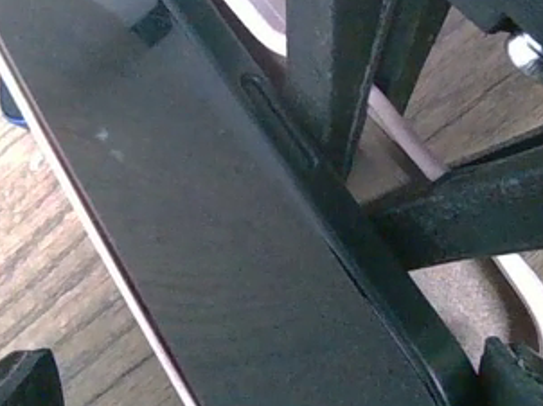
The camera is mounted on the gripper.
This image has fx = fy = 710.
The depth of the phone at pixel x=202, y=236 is 12.2cm.
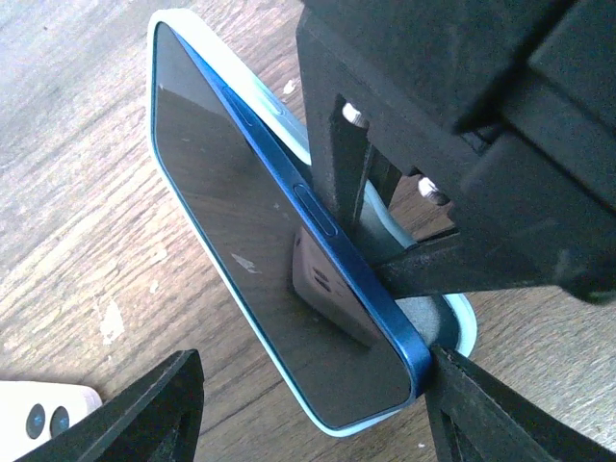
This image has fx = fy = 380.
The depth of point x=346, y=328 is 10.0cm.
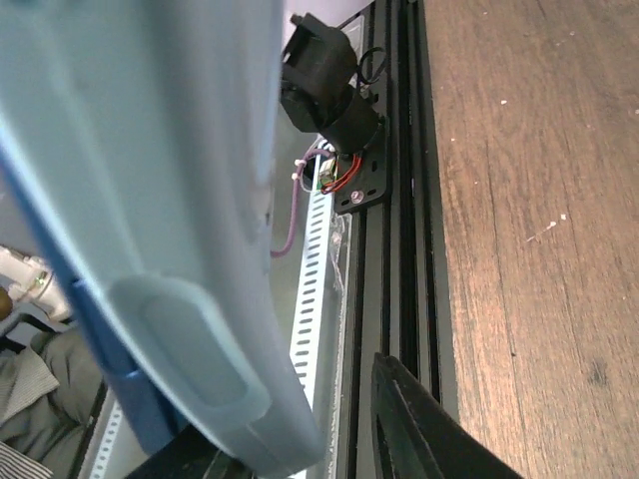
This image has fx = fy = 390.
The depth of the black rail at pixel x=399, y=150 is 42.6cm.
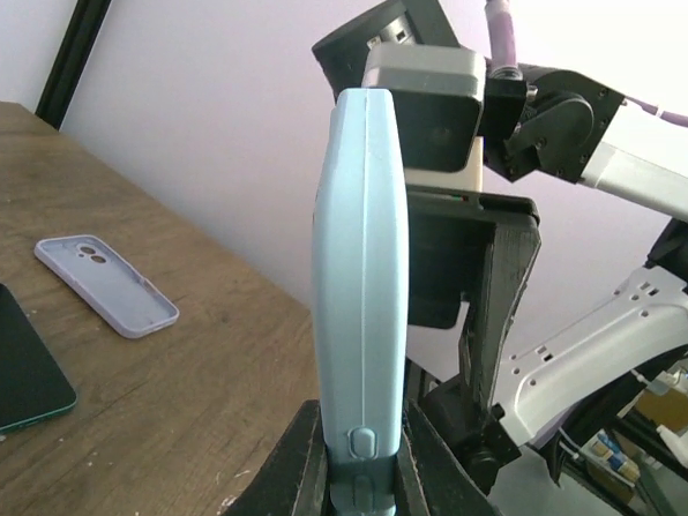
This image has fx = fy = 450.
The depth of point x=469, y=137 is 17.2cm.
